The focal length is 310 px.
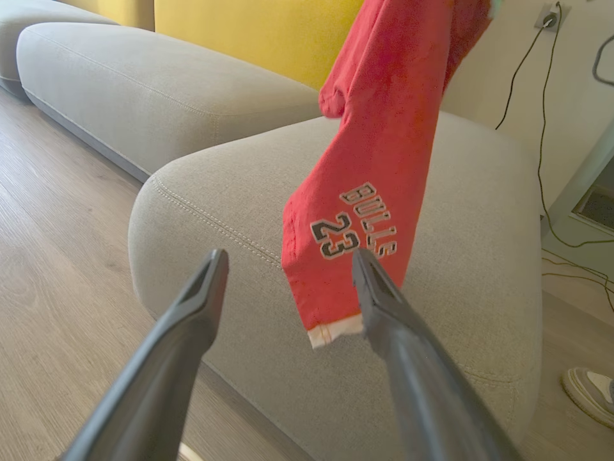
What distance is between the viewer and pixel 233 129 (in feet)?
2.34

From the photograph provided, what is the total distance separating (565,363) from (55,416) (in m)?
1.10

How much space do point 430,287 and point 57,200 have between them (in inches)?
39.33

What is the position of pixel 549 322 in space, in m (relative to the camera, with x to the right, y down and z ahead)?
(0.697, 0.265, 0.905)

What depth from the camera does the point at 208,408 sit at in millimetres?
521

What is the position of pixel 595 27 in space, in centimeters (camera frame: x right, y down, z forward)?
(92.3, -65.0, 94.8)

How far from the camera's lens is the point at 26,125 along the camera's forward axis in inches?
45.62

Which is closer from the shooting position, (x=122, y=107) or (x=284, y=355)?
(x=284, y=355)

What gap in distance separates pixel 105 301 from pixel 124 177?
52.0cm

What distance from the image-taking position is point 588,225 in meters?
1.17

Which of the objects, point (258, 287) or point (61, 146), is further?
point (61, 146)

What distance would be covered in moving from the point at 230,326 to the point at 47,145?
117.0 centimetres

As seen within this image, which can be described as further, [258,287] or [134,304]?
[134,304]

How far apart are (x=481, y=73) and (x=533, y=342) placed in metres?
1.19

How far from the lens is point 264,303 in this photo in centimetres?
34.9

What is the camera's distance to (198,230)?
0.38 m

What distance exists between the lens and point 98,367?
20.86 inches

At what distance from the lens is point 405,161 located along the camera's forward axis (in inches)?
7.90

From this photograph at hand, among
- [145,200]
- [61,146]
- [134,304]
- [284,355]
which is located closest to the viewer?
[284,355]

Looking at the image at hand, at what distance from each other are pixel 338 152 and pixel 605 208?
1.42 m

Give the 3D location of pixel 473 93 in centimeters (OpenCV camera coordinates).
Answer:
(64.9, -53.7, 120.7)

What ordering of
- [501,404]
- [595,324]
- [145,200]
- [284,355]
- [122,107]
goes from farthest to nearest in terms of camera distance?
1. [595,324]
2. [122,107]
3. [145,200]
4. [284,355]
5. [501,404]

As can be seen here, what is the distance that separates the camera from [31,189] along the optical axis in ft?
2.83
